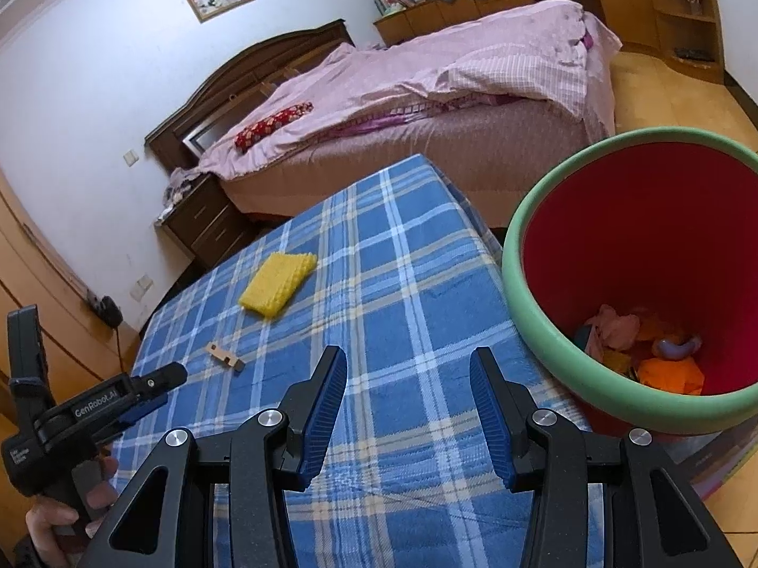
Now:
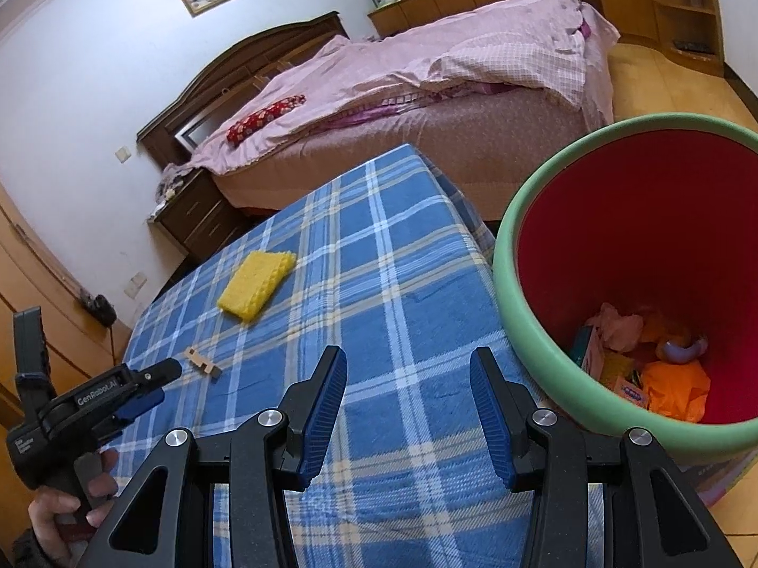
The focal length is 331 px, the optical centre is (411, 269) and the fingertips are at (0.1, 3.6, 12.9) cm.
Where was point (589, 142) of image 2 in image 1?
[590, 153]
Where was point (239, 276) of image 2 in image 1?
[260, 276]
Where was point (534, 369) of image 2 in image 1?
[543, 355]
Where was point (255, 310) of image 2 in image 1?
[278, 307]
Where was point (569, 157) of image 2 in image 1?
[571, 167]
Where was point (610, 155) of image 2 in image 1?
[609, 166]
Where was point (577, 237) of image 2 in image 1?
[577, 241]
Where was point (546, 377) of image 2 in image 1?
[554, 362]
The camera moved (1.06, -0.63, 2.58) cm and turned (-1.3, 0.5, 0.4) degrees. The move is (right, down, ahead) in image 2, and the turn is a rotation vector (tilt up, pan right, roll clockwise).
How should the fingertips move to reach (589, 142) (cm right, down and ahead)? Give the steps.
Same point in image 1: (590, 153)
Lens distortion: too large to triangulate
Depth ≈ 21.6 cm
Right of the camera ≈ 13.8 cm
Down from the camera ≈ -9.9 cm
Offset = (right, down, depth) - fingertips = (13.8, -9.9, 21.6) - (0.1, 3.6, 12.9) = (13.7, -13.5, 8.7) cm
Between the fingers? no
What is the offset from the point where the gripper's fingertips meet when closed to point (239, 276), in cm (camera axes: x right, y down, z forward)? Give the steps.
Same point in image 1: (260, 276)
Lens distortion: too large to triangulate
Depth ≈ 31.9 cm
Right of the camera ≈ -18.3 cm
Down from the camera ≈ 0.7 cm
Offset = (right, down, depth) - fingertips = (-18.3, 0.7, 31.9) - (0.1, 3.6, 12.9) = (-18.4, -2.9, 19.0) cm
Between the fingers? no
